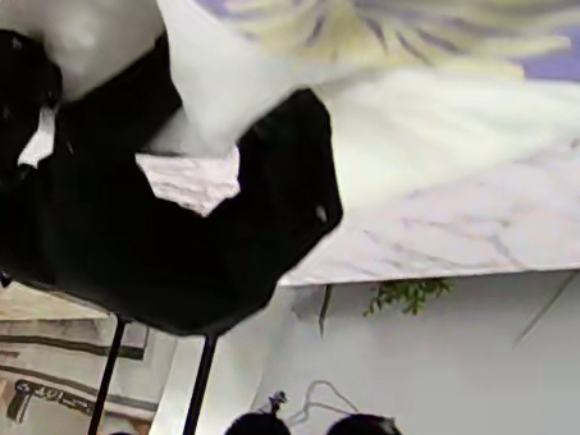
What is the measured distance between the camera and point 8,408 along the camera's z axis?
6.406ft

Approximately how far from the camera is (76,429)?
1.568m

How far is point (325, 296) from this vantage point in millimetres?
995

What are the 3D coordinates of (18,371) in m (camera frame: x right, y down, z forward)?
(-0.810, 0.475, 2.002)

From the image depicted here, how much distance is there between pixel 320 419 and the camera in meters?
0.869

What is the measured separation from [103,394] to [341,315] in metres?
0.694

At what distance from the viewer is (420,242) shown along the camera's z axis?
68.3 centimetres

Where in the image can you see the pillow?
(100, 3)

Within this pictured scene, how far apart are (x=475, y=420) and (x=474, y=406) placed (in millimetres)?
16

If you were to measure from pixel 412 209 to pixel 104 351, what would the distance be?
1.204 meters

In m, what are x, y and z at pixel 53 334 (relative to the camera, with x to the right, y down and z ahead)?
(-0.674, 0.344, 1.937)

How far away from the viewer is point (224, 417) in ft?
3.486

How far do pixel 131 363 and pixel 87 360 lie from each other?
0.222 m

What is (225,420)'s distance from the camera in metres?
1.060

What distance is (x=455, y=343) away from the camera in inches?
30.44
